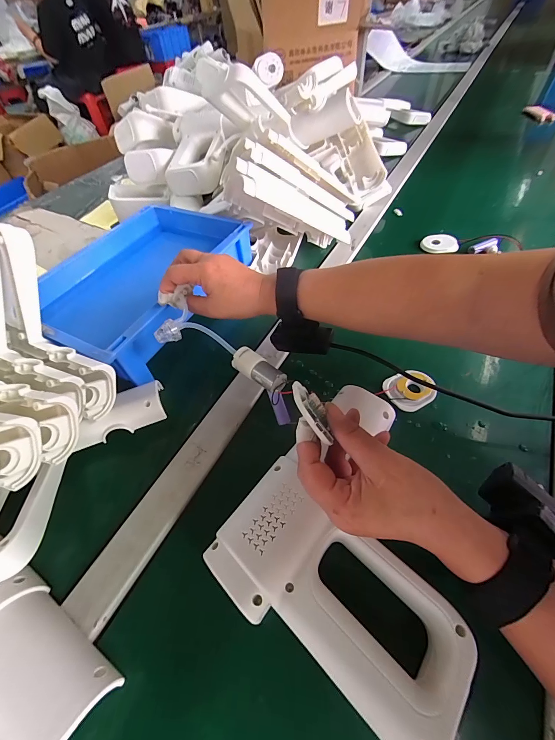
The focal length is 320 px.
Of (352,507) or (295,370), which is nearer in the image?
(352,507)

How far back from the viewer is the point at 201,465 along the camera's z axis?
334mm

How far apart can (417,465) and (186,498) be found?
21.9 cm

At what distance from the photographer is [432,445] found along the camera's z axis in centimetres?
33.7

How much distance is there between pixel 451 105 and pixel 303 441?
1.263 meters

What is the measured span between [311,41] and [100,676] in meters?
1.321

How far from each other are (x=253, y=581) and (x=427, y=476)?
0.142 m

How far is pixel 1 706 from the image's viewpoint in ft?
0.670

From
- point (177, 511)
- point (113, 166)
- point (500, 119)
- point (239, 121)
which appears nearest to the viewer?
point (177, 511)

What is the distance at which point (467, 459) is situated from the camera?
12.75 inches

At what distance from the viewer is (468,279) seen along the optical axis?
0.256 metres

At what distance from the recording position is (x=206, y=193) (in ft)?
2.011

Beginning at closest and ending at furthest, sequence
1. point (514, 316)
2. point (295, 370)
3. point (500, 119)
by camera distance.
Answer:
point (514, 316) → point (295, 370) → point (500, 119)

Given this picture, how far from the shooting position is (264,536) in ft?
0.775

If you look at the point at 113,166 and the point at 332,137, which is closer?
the point at 332,137

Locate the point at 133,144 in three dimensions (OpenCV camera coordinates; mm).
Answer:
(-291, -455, 637)

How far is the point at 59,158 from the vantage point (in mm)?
1378

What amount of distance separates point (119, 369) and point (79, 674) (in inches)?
10.23

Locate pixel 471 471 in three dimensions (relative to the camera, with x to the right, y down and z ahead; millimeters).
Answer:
(195, 102, 316)

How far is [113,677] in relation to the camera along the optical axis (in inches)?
8.86

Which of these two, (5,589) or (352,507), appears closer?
(352,507)

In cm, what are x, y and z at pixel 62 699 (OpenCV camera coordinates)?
(-14.1, 21.6, 20.7)

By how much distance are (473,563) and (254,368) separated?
9.22 inches
